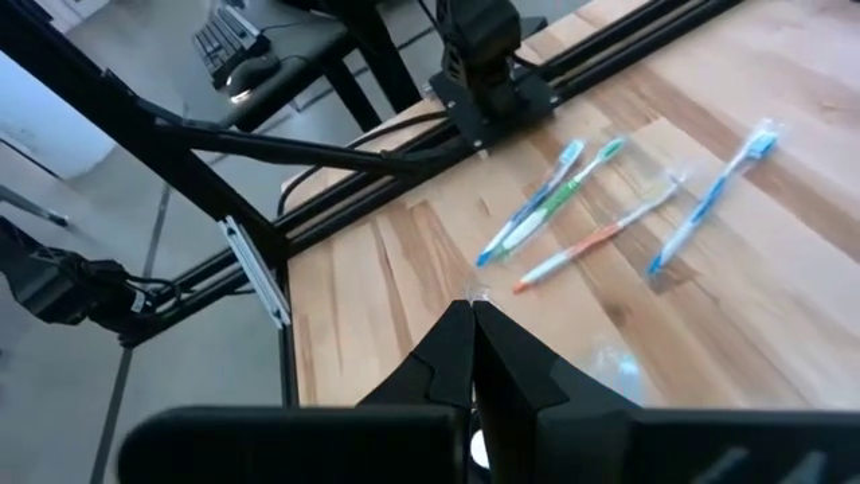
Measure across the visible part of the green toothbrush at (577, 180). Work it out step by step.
Physical size ~ 19.4 cm
Edge pixels: (498, 256), (623, 138)
Size in pixels = sqrt((623 - 498)**2 + (256 - 138)**2) = 172 px
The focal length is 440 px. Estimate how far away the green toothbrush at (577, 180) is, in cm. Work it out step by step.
Distance from the camera = focal length * physical size / size in pixels = 440 * 19.4 / 172 = 49.6 cm
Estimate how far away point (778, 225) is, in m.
0.364
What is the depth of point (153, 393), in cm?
179.5
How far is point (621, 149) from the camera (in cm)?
47.8
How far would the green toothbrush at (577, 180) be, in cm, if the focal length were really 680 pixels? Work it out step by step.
Distance from the camera = focal length * physical size / size in pixels = 680 * 19.4 / 172 = 76.7 cm
